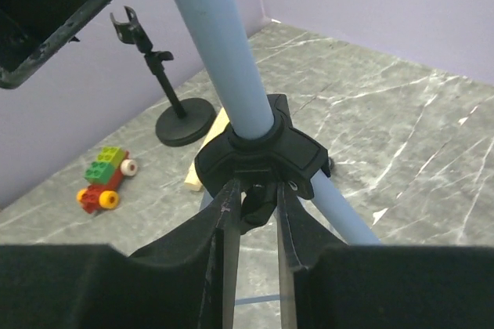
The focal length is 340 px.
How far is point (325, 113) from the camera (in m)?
0.558
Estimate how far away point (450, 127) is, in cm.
47.6
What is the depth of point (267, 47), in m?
0.747
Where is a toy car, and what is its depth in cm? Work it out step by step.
Pixel: (112, 166)
Endpoints: (87, 211), (124, 149)
Size in the image = √((124 − 87)² + (211 − 149)²) = 72 px
Real size ≈ 11.2 cm
Distance = focal length × real size / size in the image = 340 × 11.2 / 72 = 52.9 cm
